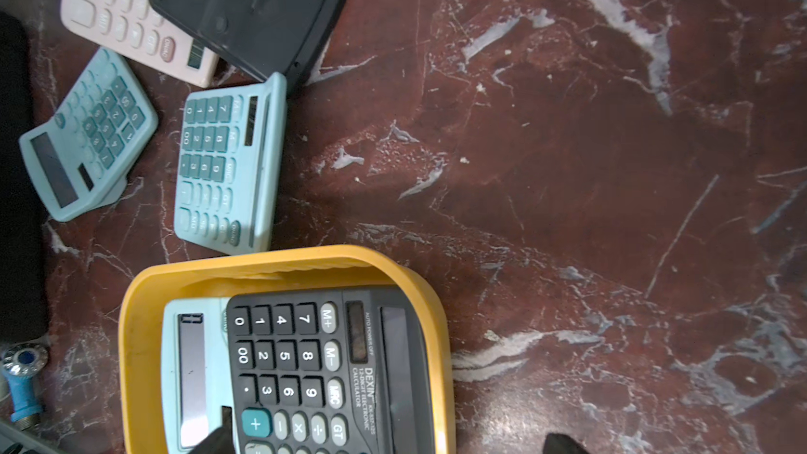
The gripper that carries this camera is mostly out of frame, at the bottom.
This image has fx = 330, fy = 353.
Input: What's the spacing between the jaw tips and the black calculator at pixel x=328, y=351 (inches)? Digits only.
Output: 4.3
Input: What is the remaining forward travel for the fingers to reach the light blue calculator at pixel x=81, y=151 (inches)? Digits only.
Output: 11.3
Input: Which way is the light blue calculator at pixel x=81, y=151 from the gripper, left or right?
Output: left
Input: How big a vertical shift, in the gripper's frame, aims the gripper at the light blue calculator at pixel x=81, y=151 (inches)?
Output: up by 1.4
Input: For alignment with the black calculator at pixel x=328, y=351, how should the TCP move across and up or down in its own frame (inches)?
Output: left by 1.4, then down by 1.7
